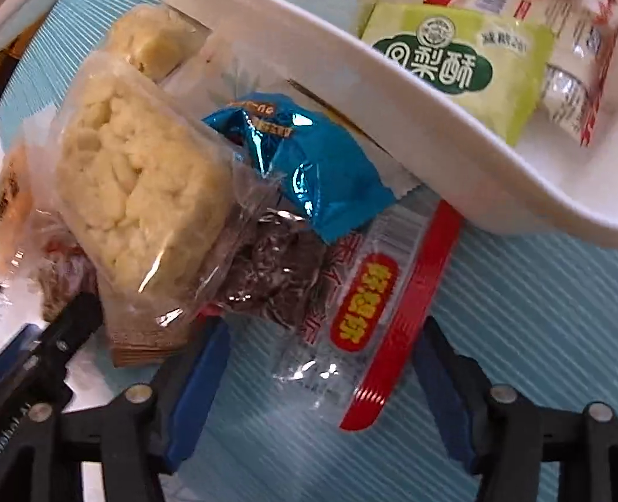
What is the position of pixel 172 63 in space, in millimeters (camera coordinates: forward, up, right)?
(166, 101, -76)

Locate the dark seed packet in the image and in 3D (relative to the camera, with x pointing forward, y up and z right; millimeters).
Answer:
[284, 265], at (122, -5, -8)

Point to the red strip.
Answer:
(377, 312)

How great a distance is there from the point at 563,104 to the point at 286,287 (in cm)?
11.7

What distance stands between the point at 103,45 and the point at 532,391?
0.918ft

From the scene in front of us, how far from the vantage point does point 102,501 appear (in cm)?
18.6

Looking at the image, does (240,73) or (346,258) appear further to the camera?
(240,73)

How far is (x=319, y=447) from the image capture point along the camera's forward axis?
0.135 m

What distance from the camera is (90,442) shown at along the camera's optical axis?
0.064m

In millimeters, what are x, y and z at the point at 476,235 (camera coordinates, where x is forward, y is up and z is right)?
(120, 5, 61)

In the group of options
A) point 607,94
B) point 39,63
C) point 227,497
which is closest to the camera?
point 607,94

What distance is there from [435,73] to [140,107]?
0.105 m

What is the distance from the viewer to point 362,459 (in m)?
0.129

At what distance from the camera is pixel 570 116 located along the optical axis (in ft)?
0.306

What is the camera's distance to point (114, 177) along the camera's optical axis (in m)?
0.113

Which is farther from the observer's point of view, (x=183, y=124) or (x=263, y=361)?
(x=263, y=361)

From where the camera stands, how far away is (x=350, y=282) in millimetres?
116

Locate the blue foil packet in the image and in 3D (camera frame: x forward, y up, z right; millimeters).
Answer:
(313, 171), at (108, 24, 1)

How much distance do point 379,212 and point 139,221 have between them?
7.9 cm

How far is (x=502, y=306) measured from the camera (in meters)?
0.115
